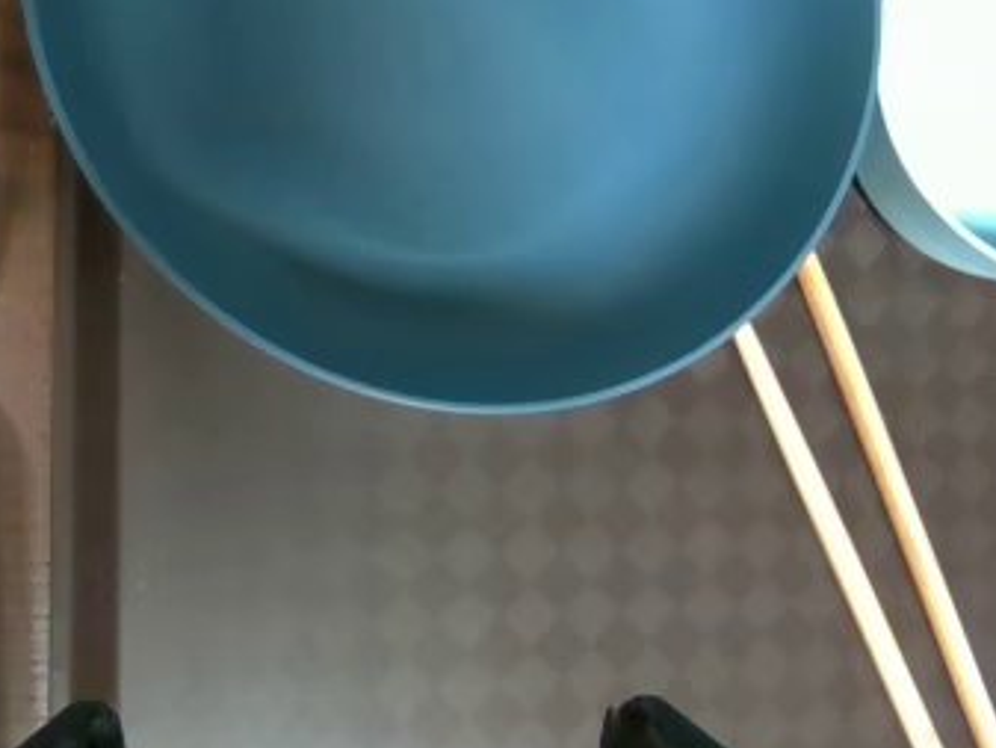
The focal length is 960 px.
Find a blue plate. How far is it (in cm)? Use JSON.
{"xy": [462, 107], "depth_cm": 26.3}
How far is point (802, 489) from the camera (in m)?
0.278
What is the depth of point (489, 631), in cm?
25.9
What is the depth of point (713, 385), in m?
0.274
